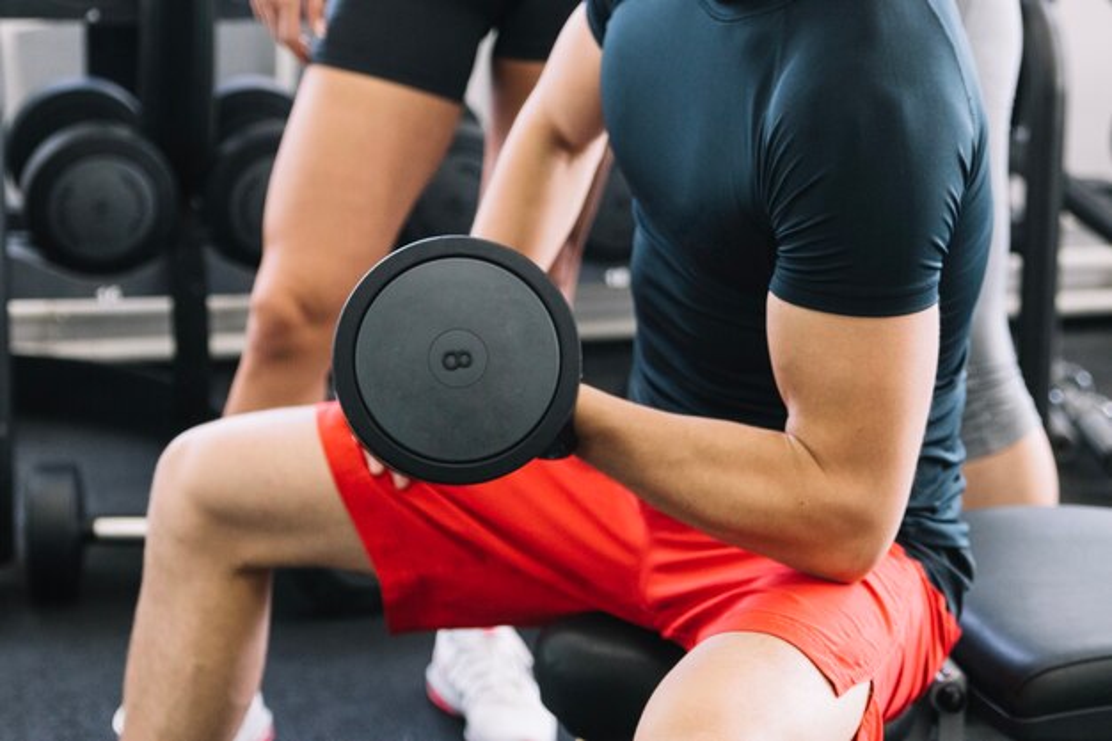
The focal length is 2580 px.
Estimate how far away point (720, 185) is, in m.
1.870
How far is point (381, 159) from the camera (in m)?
2.459
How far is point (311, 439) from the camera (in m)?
2.010
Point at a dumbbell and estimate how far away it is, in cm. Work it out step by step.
Pixel: (457, 361)
Opposite edges: (357, 286), (571, 445)
Apparent size = √((571 - 357)² + (445 - 286)²) = 267 px
Real size ≈ 18.0 cm
Distance = focal length · real size / apparent size = 2580 · 18.0 / 267 = 173.9 cm
